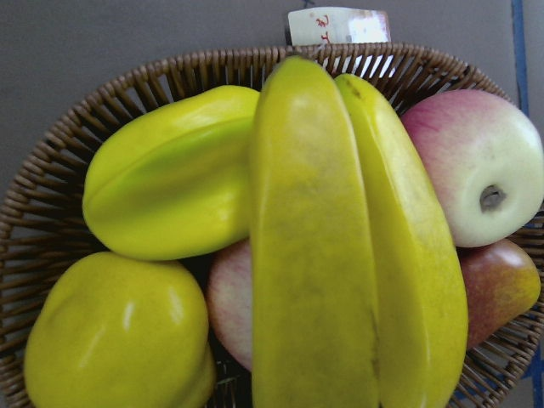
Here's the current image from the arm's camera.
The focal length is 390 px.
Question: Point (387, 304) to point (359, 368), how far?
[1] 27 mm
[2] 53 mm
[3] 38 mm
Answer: 1

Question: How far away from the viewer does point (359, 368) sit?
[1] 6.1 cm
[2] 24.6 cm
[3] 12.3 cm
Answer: 3

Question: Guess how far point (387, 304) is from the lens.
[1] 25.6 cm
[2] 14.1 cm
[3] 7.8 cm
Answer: 2

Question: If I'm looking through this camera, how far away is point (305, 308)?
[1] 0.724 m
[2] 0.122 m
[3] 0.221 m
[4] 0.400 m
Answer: 2

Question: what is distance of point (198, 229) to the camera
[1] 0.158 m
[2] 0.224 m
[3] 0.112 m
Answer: 1

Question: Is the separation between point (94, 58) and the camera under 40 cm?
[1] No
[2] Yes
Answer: 2

